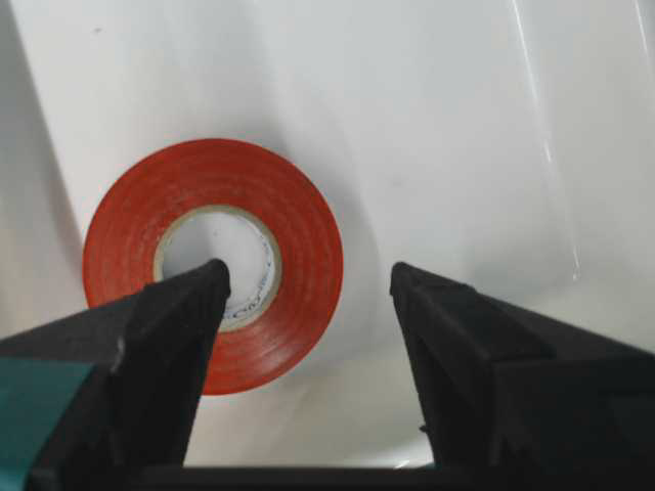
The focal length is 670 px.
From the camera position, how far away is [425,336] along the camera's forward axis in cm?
12.5

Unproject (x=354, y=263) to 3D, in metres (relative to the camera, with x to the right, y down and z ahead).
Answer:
(0.010, 0.003, 0.221)

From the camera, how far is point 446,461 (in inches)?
4.58

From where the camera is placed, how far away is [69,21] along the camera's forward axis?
0.196 m

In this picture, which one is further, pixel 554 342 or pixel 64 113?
pixel 64 113

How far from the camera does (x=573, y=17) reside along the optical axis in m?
0.220

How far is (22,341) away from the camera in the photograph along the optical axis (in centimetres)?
9.6

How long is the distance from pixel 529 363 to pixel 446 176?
0.145m

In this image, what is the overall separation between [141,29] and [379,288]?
111 millimetres

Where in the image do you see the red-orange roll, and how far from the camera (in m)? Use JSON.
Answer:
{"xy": [309, 256], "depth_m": 0.198}

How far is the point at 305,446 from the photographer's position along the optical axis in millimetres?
218

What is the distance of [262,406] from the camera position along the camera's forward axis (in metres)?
0.215

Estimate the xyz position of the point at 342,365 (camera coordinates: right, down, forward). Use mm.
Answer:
(6, 37, 220)

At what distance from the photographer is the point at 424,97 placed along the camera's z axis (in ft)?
0.730

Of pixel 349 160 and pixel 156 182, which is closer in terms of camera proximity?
pixel 156 182

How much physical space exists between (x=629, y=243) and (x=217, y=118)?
14.1 centimetres

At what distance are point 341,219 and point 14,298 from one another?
0.102 meters

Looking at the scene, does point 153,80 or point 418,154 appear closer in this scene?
point 153,80
